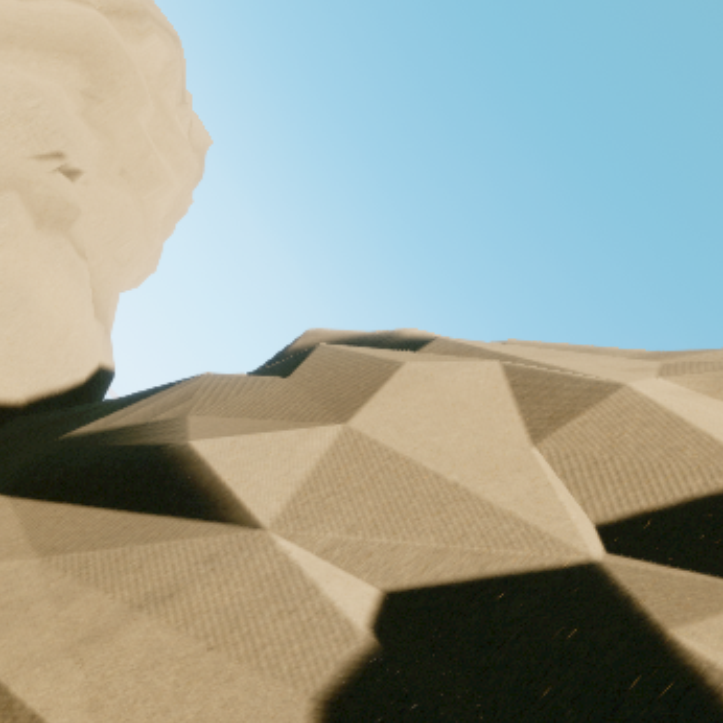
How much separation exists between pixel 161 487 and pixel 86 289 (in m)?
4.36

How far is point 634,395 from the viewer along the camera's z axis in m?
3.76

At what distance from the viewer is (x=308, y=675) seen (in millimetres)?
2498

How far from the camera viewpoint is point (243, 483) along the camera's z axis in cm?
314

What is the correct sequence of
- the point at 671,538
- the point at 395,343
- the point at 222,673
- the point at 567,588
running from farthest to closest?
the point at 395,343, the point at 671,538, the point at 567,588, the point at 222,673

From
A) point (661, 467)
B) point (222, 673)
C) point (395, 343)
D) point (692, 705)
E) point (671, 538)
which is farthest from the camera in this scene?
point (395, 343)

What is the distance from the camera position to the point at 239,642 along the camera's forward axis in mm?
2601

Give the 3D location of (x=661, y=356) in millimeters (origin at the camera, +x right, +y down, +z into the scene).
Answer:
(2451, -48, 6139)

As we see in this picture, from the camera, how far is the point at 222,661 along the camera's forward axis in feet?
8.33

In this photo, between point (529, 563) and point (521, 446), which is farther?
point (521, 446)

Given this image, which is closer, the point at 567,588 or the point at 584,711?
the point at 584,711

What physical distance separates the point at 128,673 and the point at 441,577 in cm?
133

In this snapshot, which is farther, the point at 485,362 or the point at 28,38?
the point at 28,38

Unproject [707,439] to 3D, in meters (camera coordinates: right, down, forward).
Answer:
(1.60, 0.37, 3.51)

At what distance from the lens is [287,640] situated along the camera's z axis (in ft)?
8.54

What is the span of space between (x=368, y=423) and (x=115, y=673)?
168 centimetres

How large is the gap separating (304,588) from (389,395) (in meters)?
1.29

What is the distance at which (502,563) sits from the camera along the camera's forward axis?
289 centimetres

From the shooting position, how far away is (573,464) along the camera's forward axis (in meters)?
3.43

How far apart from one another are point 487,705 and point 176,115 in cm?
857

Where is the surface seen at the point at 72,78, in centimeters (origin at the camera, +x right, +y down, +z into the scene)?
(-314, -307, 680)

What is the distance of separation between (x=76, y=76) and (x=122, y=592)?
6147 millimetres

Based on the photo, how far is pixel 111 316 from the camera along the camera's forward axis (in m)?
7.86
